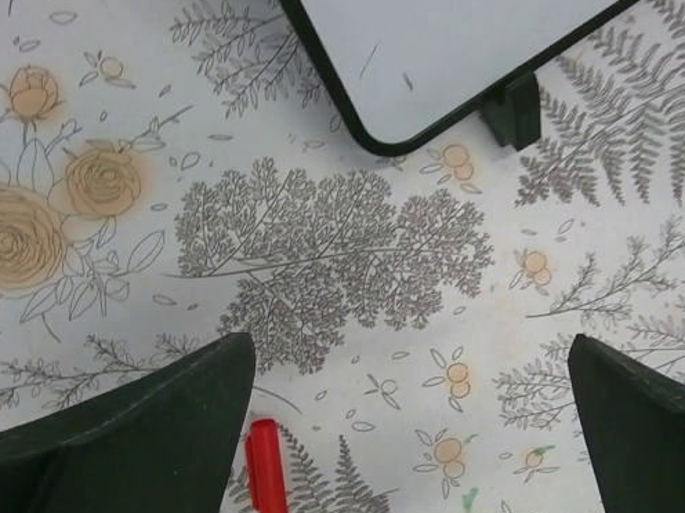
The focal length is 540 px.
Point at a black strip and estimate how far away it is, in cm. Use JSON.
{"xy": [337, 94], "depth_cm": 18.0}
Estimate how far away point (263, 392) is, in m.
0.229
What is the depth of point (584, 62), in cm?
24.0
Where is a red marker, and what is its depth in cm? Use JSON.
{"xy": [264, 448], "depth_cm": 22.4}
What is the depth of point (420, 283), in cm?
23.7
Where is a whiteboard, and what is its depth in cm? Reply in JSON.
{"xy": [420, 28], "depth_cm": 18.0}
